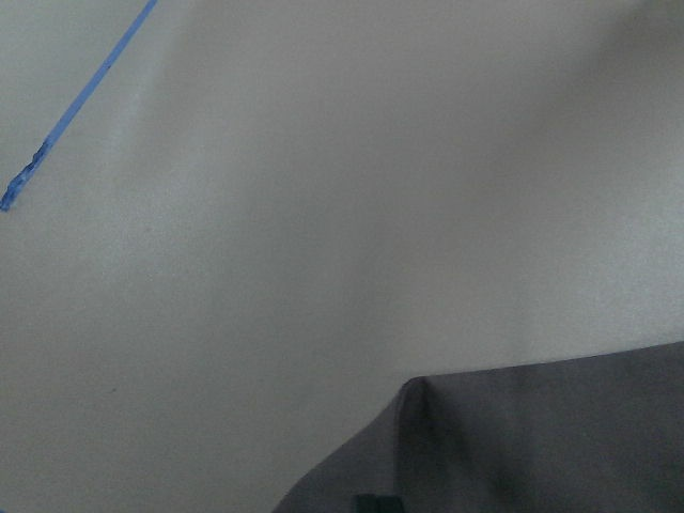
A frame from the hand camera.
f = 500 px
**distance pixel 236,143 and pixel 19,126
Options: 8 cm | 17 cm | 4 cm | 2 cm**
17 cm

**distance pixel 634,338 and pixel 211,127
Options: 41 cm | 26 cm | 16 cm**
26 cm

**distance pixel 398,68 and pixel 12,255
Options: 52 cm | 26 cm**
26 cm

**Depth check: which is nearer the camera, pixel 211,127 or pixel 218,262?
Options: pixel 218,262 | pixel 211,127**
pixel 218,262

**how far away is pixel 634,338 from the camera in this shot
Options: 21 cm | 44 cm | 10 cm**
21 cm

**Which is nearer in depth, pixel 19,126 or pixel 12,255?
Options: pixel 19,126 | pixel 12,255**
pixel 12,255

